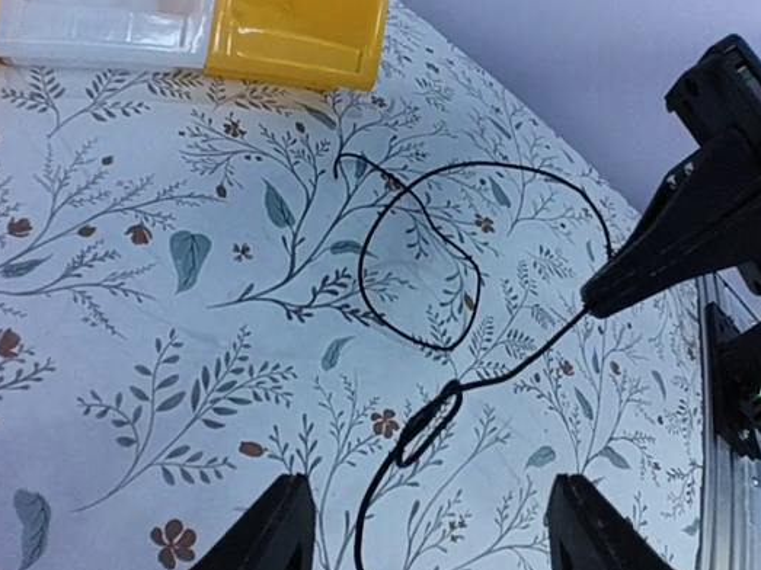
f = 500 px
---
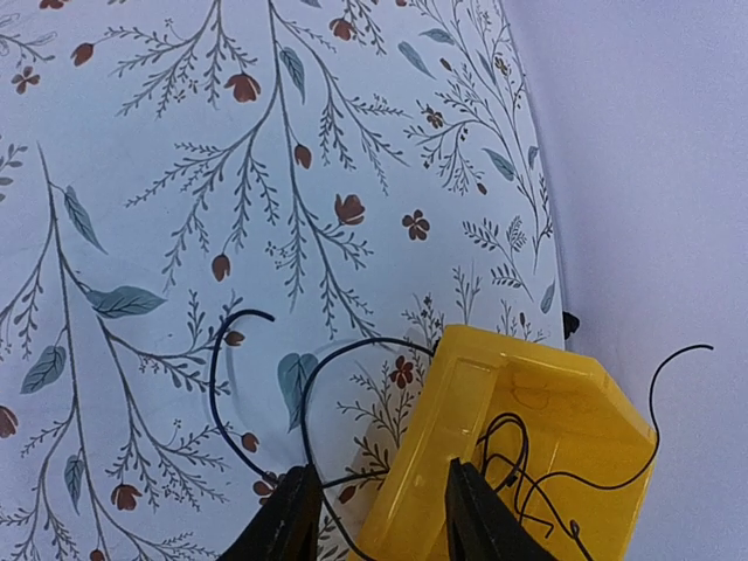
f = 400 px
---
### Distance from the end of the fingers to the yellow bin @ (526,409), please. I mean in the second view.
approximately 14.1 centimeters

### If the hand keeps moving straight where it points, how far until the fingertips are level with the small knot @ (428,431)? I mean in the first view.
approximately 9.9 centimeters

